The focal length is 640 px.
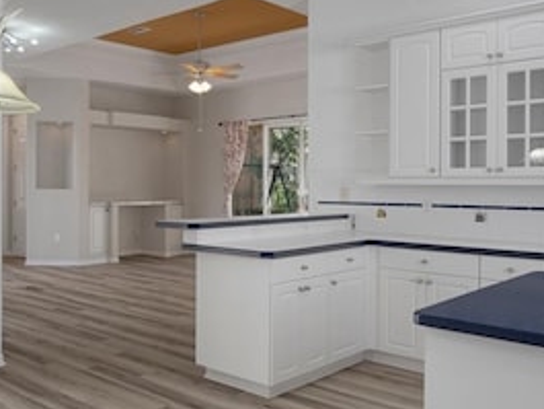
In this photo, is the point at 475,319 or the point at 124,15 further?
the point at 124,15

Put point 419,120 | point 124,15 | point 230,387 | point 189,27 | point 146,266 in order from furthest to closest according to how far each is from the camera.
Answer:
point 146,266 → point 189,27 → point 124,15 → point 419,120 → point 230,387

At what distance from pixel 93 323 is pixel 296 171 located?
5199 millimetres

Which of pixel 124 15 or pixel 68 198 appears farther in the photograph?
pixel 68 198

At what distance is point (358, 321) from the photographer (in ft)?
14.9

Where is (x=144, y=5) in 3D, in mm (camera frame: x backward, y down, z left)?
(-5723, -1837, 1187)

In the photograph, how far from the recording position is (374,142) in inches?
211

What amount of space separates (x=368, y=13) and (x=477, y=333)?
3.86m

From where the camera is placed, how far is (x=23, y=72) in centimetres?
884

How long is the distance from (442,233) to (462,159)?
64 centimetres

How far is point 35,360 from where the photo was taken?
14.4ft

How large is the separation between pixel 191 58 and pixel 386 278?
20.6 feet

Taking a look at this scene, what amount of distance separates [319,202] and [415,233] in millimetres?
869

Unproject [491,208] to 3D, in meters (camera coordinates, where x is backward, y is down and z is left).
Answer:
(-4.72, 0.02, -1.51)

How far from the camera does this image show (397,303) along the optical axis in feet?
14.9

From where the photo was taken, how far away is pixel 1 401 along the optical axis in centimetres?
353

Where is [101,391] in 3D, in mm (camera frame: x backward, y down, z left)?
(-3796, 1137, 1048)

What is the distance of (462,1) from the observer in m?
4.79

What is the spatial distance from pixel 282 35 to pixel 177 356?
5.22 meters

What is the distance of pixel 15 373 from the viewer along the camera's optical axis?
407cm

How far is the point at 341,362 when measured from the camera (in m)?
4.44

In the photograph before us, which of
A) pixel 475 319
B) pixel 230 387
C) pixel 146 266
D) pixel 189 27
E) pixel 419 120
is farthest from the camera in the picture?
pixel 146 266

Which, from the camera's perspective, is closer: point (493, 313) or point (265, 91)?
point (493, 313)
